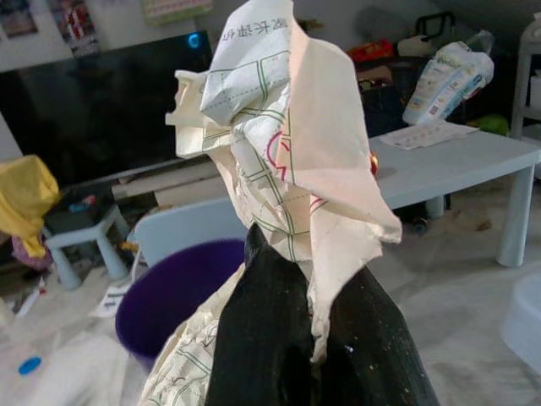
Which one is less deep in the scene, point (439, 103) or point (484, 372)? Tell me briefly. It's point (484, 372).
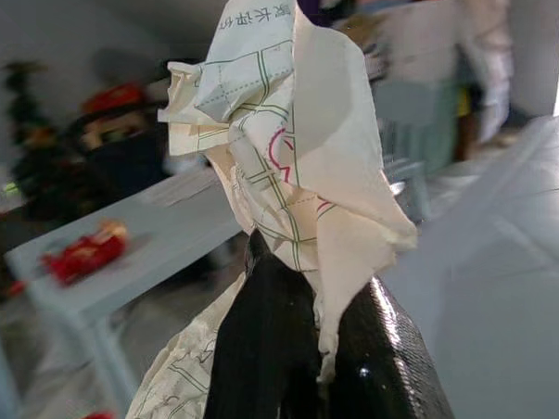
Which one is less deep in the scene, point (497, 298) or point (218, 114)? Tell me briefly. It's point (218, 114).
